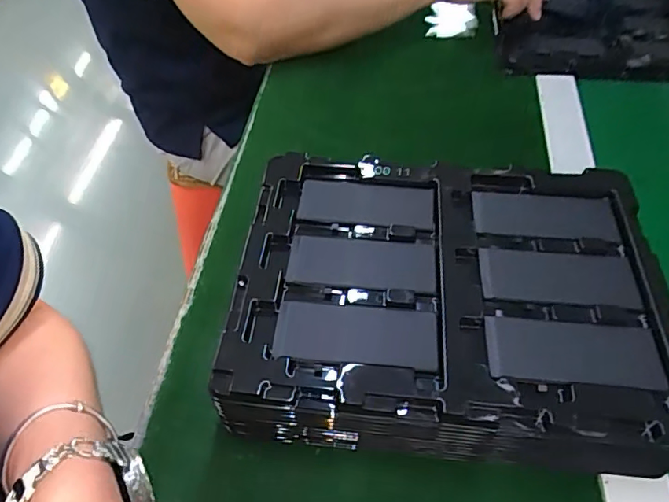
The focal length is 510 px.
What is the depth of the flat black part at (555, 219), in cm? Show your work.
Edge pixels: (473, 211), (616, 220)
True span ≈ 10.6 cm
Span in pixels = sqrt((616 - 473)^2 + (220 - 211)^2) = 143 px
Distance = focal length * true span / span in pixels = 510 * 10.6 / 143 = 37.8 cm
